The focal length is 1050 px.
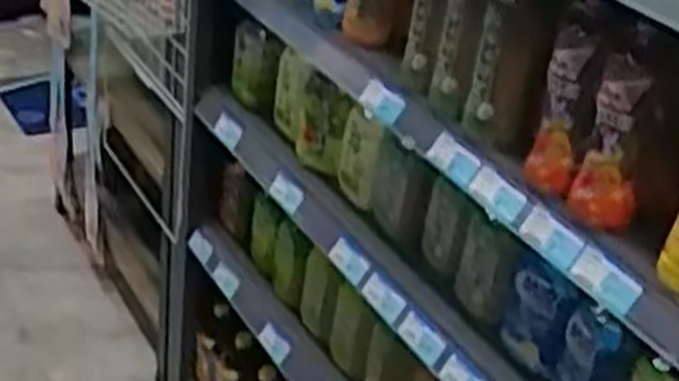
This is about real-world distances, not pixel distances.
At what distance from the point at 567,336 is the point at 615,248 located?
0.165 meters

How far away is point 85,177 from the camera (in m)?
2.645

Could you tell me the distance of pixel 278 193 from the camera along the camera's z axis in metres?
1.711

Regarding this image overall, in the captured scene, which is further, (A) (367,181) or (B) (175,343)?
(B) (175,343)

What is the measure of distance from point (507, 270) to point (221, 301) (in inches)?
34.03

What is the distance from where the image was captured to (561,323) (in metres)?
1.204

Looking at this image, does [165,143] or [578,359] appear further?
[165,143]

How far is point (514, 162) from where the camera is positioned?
48.26 inches

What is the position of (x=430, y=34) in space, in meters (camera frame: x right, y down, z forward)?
(0.112, -0.194, 1.301)

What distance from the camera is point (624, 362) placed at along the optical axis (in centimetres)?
114.9

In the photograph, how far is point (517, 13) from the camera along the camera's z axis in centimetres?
118.5

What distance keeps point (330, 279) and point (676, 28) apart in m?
0.820

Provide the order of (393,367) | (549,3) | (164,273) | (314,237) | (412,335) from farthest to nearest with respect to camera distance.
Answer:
(164,273) > (314,237) > (393,367) > (412,335) > (549,3)

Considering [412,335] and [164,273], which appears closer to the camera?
[412,335]

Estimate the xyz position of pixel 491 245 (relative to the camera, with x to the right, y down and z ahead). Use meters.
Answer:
(0.187, 0.068, 1.291)

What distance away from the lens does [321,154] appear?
5.529ft

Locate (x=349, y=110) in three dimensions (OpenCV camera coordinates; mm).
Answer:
(16, -127, 1652)

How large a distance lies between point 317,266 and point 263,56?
376mm

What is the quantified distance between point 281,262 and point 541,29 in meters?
0.819

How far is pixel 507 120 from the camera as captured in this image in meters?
1.236

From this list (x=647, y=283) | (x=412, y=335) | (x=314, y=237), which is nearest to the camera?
(x=647, y=283)

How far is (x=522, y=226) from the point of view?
1.132 metres

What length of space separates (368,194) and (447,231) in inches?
8.96
